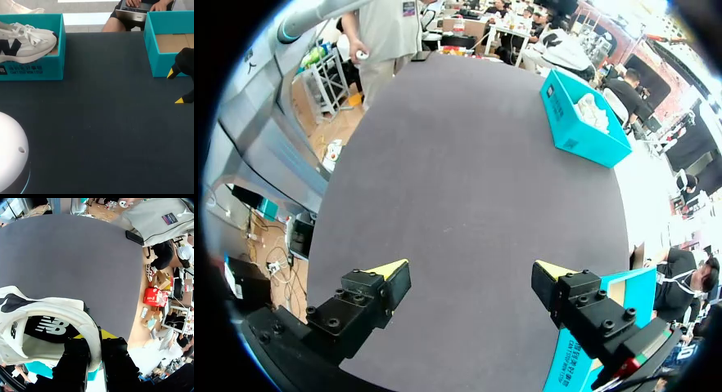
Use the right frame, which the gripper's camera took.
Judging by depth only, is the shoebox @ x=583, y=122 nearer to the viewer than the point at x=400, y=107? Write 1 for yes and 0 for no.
1

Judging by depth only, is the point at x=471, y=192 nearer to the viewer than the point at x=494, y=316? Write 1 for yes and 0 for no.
0

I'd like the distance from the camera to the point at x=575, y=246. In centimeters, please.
38.5

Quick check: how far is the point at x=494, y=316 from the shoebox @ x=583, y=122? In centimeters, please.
54.2

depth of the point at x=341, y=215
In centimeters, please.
32.3

